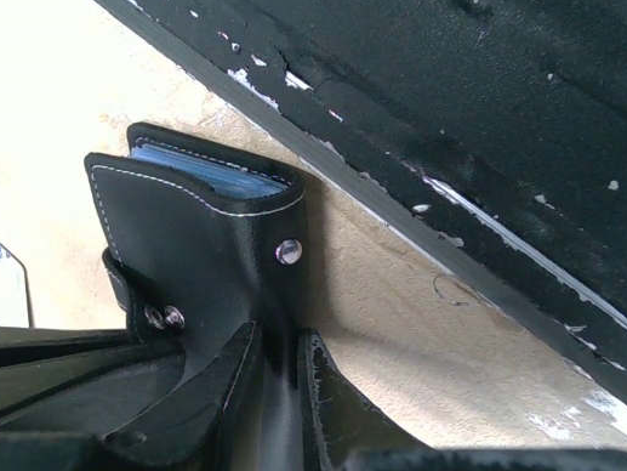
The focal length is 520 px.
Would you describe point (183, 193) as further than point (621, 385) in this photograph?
Yes

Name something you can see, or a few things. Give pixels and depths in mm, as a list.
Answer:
- card holder (201, 226): 135 mm

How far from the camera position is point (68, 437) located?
0.109 ft

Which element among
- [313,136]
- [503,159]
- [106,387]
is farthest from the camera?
[106,387]

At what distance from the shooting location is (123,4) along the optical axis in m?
0.142

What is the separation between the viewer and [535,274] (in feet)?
0.338

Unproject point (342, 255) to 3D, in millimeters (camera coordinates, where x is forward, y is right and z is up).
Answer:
(136, 7, -5)

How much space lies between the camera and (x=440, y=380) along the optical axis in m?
0.134

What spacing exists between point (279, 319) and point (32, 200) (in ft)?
0.502

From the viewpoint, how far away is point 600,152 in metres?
0.087

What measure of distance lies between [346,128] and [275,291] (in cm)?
4.5

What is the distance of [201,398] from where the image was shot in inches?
3.51

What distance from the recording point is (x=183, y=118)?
149 mm

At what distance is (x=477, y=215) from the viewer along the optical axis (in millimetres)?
105

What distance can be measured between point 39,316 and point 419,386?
0.762ft

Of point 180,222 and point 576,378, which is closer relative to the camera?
point 576,378

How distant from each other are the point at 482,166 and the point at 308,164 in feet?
0.147

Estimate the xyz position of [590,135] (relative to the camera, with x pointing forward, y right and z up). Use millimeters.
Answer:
(87, 46, 17)
